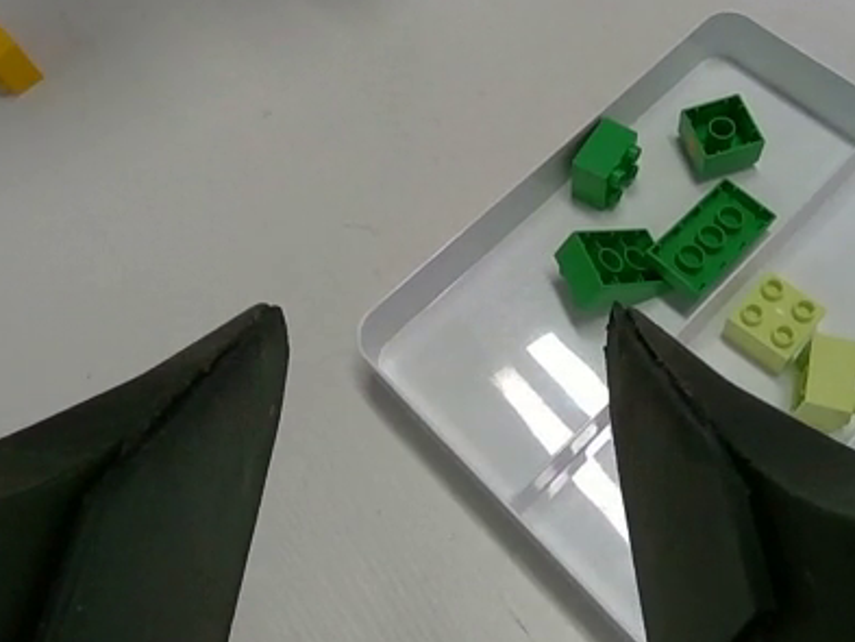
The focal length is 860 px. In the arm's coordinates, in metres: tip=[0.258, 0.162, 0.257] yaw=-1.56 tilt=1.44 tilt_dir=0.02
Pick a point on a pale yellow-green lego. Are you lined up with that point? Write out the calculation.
Pale yellow-green lego: at (773, 323)
Spot straight below the gripper: (510, 574)
Offset right in the picture ~ 0.119 m
Offset up in the picture ~ 0.100 m
Picture right, in the arm's axes = (cos(yaw), sin(yaw)) = (cos(-1.56), sin(-1.56)) = (0.011, -1.000)
Picture up, in the arm's axes = (-sin(yaw), cos(yaw)) = (1.000, 0.011)
Move = offset right * picture right + offset up * picture up = 0.119 * (0.011, -1.000) + 0.100 * (1.000, 0.011) = (0.101, -0.118) m
New position = tip + move = (0.258, 0.162) + (0.101, -0.118) = (0.359, 0.044) m
Length of the move = sqrt(0.101**2 + (-0.118)**2) = 0.155 m
Lined up (within 0.02 m)? 0.155 >= 0.02, so no
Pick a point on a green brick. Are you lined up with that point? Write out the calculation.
Green brick: at (725, 225)
Spot straight below the gripper: (510, 574)
Offset right in the picture ~ 0.107 m
Offset up in the picture ~ 0.153 m
Picture right, in the arm's axes = (cos(yaw), sin(yaw)) = (cos(-1.56), sin(-1.56)) = (0.011, -1.000)
Picture up, in the arm's axes = (-sin(yaw), cos(yaw)) = (1.000, 0.011)
Move = offset right * picture right + offset up * picture up = 0.107 * (0.011, -1.000) + 0.153 * (1.000, 0.011) = (0.154, -0.105) m
New position = tip + move = (0.258, 0.162) + (0.154, -0.105) = (0.412, 0.057) m
Length of the move = sqrt(0.154**2 + (-0.105)**2) = 0.186 m
Lined up (within 0.02 m)? 0.186 >= 0.02, so no
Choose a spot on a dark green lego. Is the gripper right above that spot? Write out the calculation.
Dark green lego: at (721, 133)
Spot straight below the gripper: (510, 574)
Offset right in the picture ~ 0.112 m
Offset up in the picture ~ 0.210 m
Picture right, in the arm's axes = (cos(yaw), sin(yaw)) = (cos(-1.56), sin(-1.56)) = (0.011, -1.000)
Picture up, in the arm's axes = (-sin(yaw), cos(yaw)) = (1.000, 0.011)
Move = offset right * picture right + offset up * picture up = 0.112 * (0.011, -1.000) + 0.210 * (1.000, 0.011) = (0.211, -0.110) m
New position = tip + move = (0.258, 0.162) + (0.211, -0.110) = (0.469, 0.052) m
Length of the move = sqrt(0.211**2 + (-0.110)**2) = 0.238 m
Lined up (within 0.02 m)? 0.238 >= 0.02, so no
